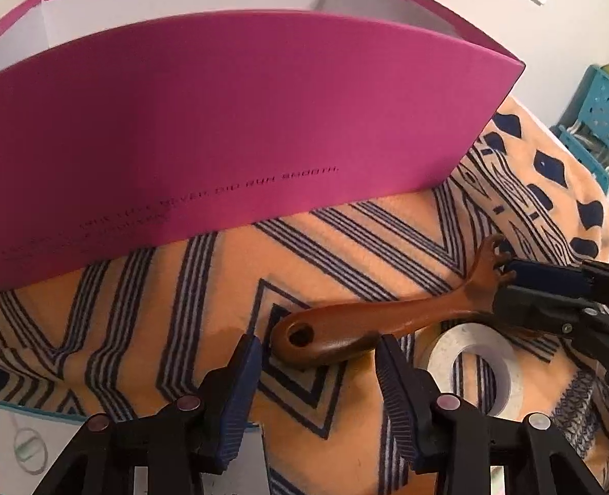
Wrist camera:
1. From the camera's point of view, is the point at (237, 97) or the scratcher @ (370, 324) farther away?
The scratcher @ (370, 324) is deeper.
2. Taking 0.07 meters as the threshold, is the pink box @ (216, 132) beyond it from the camera? True or false?
true
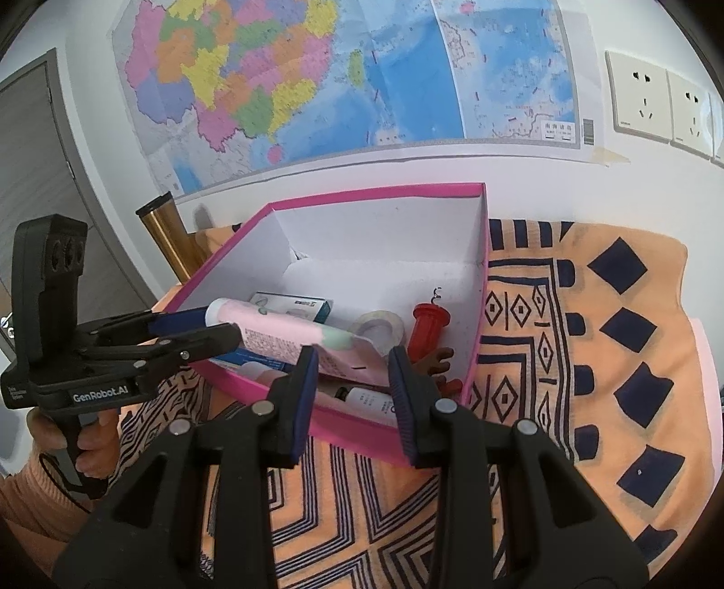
3. From the camera's point of view, is the gold cylinder @ (168, 236) or the teal-and-white carton @ (294, 306) farther away?
The gold cylinder is deeper.
4. Taking 0.2 meters as the threshold, is the tape roll @ (380, 326) beyond it from the camera? True or false?
true
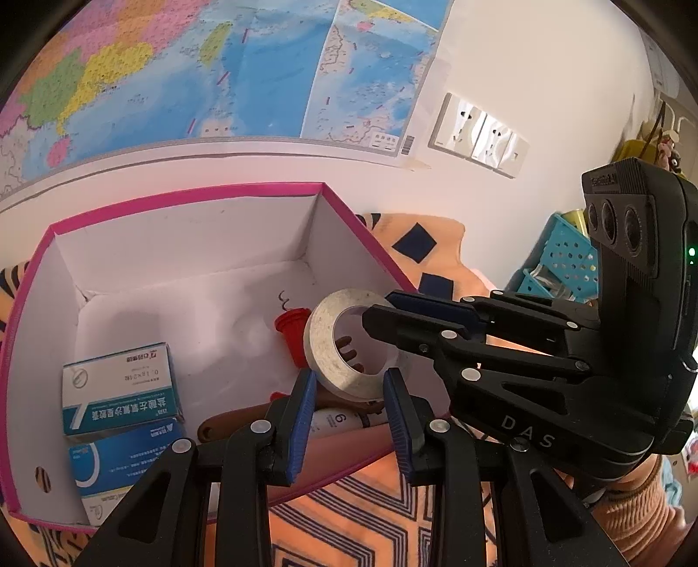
5. From the camera's point of view, is the teal basket @ (563, 257) or the tape roll @ (323, 349) farther away?
The teal basket is deeper.
6. Taking 0.39 meters as the threshold, is the white tube @ (336, 421) beyond it from the camera? True or false?
false
